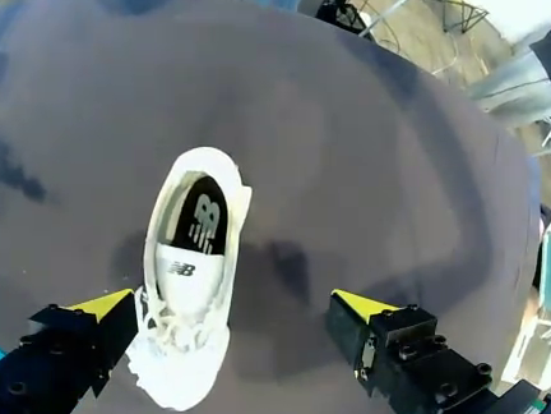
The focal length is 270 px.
(1) Guess how far the tongue seen at (189, 263) is from the lens. (in centimeters) Round it.
Solution: 20 cm
(2) 60 cm — is the spot at pixel (119, 128) closer than that to the camera?
Solution: yes
(3) Please estimate how far the tongue seen at (189, 263) lies from the spot at pixel (350, 81). (in centimeters) Round it.
Solution: 33 cm
(4) Depth to the spot at pixel (281, 99), please. (in centimeters) Round it.
Solution: 33 cm
(5) Tell me how far it is between the spot at pixel (23, 256) and the spot at pixel (367, 293). (in centimeters) Round it.
Solution: 47 cm
(6) Camera distance of the spot at pixel (47, 290) (centimeters)? Round it.
Solution: 24 cm
(7) what is distance between the spot at pixel (47, 290) and the spot at pixel (281, 99)
(in centimeters) Round it.
Solution: 40 cm
